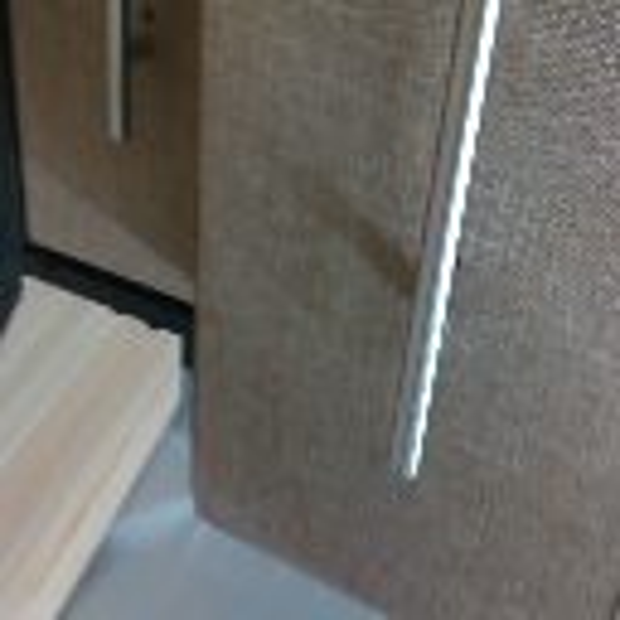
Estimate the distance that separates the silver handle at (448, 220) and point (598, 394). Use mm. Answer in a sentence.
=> They're about 80 millimetres apart.
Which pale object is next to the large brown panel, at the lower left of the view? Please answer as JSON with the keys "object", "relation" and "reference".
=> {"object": "piece of light wood", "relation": "next to", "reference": "large brown panel"}
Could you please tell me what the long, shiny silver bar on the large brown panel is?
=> It is a handle.
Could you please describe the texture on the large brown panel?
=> Fine, woven, fabric-like texture
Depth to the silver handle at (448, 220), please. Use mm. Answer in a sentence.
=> The camera is 176 millimetres from the silver handle at (448, 220).
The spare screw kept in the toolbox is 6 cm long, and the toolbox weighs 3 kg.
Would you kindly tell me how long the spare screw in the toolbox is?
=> The spare screw is 6 cm long.
